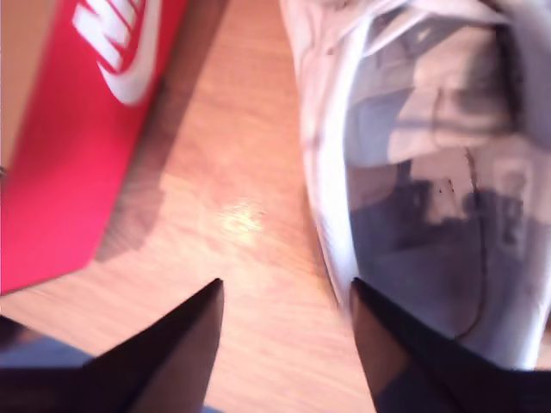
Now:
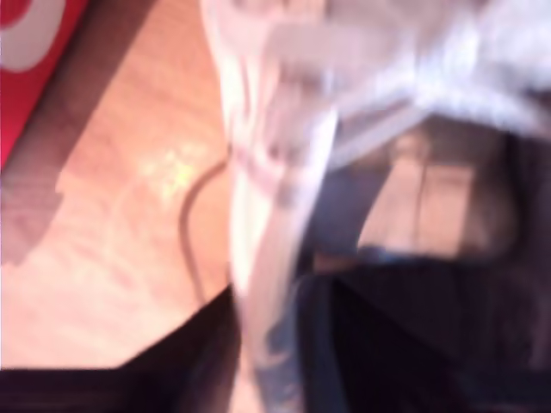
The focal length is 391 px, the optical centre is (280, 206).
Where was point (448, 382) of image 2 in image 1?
on the gripper
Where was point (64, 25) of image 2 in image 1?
[156, 70]
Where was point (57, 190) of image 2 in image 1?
[160, 189]
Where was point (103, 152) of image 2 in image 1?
[190, 154]
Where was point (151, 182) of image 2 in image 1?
[226, 169]
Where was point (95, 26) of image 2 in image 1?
[175, 68]
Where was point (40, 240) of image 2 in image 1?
[153, 227]
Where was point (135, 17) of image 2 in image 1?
[201, 56]
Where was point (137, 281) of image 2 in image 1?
[225, 246]
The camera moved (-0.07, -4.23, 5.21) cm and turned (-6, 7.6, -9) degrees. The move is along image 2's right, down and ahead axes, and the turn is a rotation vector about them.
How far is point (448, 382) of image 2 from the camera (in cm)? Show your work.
Same point in image 1: it moves with the camera, so can't triangulate
Depth ≈ 5.8 cm
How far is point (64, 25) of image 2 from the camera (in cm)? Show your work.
Same point in image 1: (156, 70)
Lens distortion: small
Corrected for the turn = (156, 70) rotated by (6, -7.6, 9) degrees = (118, -10)
Disparity in x = 118 − 64 = 54 px
Pixels from centre = 118 − 280 = -162 px
Depth = (focal length × move right − pixels from centre × move ahead) / disparity = (391 × (-0.07) − (-162) × 5.21) / 54 = (-27.37 − (-844.02)) / 54 = 816.65 / 54 = 15.1 cm
